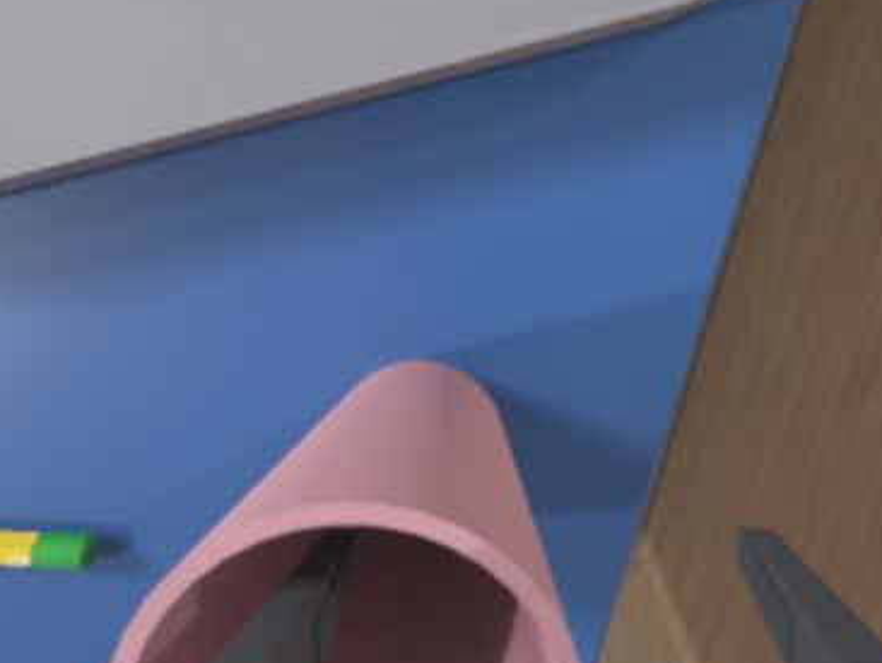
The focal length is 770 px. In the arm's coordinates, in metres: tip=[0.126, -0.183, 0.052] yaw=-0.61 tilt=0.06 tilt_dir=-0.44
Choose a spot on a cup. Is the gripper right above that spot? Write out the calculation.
Cup: at (406, 584)
Where the gripper would land: (526, 399)
Gap right in the picture ≈ -0.030 m
Gap up in the picture ≈ -0.034 m
Picture right, in the arm's axes = (cos(yaw), sin(yaw)) = (cos(-0.61), sin(-0.61)) = (0.820, -0.573)
Picture up, in the arm's axes = (-sin(yaw), cos(yaw)) = (0.573, 0.820)
Move = gap right × picture right + gap up × picture up = -0.030 × (0.820, -0.573) + (-0.034) × (0.573, 0.820) = (-0.044, -0.011) m
Target = tip + move = (0.126, -0.183) + (-0.044, -0.011) = (0.082, -0.194) m
Length of the move = √((-0.044)² + (-0.011)²) = 0.045 m
Lined up (within 0.02 m)? 0.045 ≥ 0.02, so no
